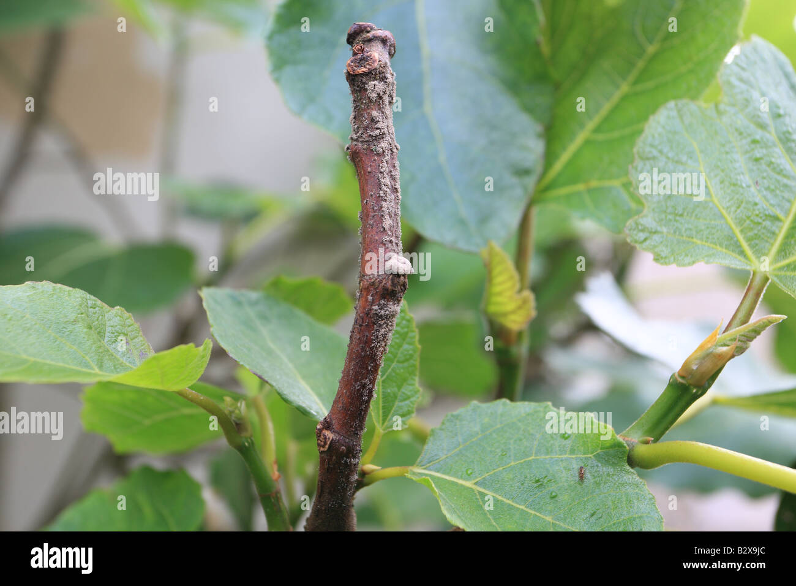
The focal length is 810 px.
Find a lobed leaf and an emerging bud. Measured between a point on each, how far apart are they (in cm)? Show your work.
Lobed leaf: pixel (530, 474), depth ≈ 26.3 cm
Emerging bud: pixel (721, 350), depth ≈ 25.8 cm
Gap in the image plane ≈ 7.3 cm
Depth gap = 26.3 - 25.8 = 0.5 cm
Straight-line distance = √(gap in the image plane² + depth gap²) = √(7.3² + 0.5²) = 7.3 cm
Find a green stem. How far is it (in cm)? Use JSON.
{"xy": [684, 390], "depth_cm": 26.7}
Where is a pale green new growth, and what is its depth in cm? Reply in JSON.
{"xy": [506, 291], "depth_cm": 33.5}
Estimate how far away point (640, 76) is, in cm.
36.8
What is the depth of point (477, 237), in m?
0.34
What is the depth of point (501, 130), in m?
0.36
